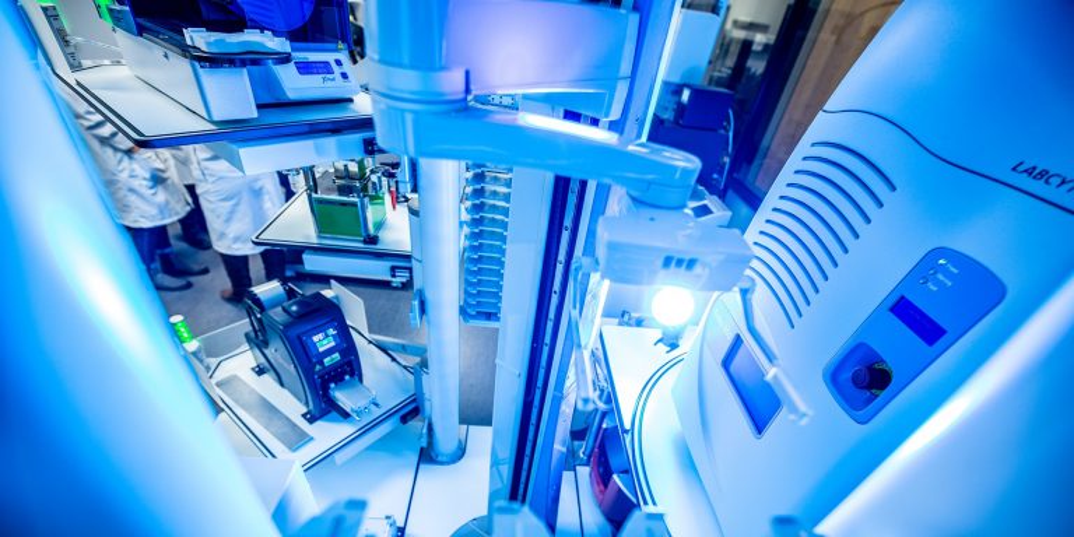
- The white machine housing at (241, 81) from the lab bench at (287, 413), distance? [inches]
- ~29.6 inches
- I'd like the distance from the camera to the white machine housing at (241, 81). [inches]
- ~29.7 inches
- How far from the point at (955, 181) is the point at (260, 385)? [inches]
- ~53.5 inches
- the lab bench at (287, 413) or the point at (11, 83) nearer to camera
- The point at (11, 83)
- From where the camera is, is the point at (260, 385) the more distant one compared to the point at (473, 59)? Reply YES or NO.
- YES
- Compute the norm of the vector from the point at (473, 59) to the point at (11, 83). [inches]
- ~12.1 inches
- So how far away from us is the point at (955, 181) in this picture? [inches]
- ~18.4 inches
